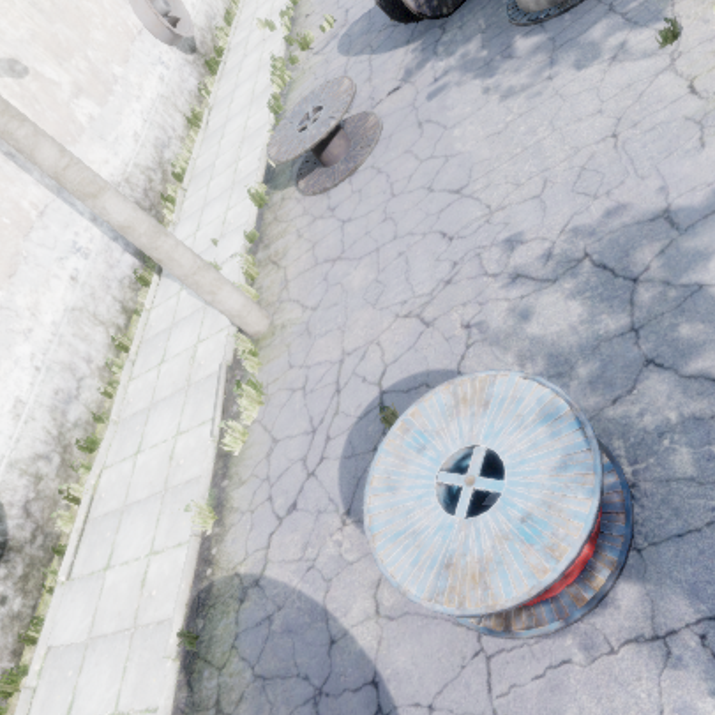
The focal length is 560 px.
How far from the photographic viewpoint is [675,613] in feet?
13.1

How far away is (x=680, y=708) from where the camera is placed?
145 inches

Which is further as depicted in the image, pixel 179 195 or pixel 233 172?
pixel 179 195

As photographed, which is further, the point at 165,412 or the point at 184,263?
the point at 165,412

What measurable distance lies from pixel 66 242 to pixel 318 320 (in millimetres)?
7122

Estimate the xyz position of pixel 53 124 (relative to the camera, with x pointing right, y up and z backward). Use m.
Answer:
(-7.06, 5.39, -13.49)

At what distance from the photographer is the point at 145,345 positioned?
11.9m

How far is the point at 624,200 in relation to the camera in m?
6.33

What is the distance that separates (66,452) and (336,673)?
7473 mm

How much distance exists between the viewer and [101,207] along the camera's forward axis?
7551 mm

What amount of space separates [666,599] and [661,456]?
1.14m

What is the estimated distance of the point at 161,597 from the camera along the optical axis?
24.3 ft

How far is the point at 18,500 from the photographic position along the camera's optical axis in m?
9.49

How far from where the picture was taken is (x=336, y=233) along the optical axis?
31.7 ft

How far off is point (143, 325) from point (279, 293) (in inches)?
168

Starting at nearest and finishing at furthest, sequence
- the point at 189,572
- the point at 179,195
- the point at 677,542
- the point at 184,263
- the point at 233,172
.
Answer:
1. the point at 677,542
2. the point at 189,572
3. the point at 184,263
4. the point at 233,172
5. the point at 179,195

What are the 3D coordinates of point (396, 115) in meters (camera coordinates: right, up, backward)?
(0.72, 4.45, -10.64)

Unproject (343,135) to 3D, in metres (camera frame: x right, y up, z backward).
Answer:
(-0.26, 4.17, -10.85)

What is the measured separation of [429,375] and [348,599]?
2645 mm

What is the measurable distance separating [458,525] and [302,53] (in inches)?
591

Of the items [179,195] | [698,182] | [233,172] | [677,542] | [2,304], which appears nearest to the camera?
[677,542]

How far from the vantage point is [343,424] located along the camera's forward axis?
7.10m
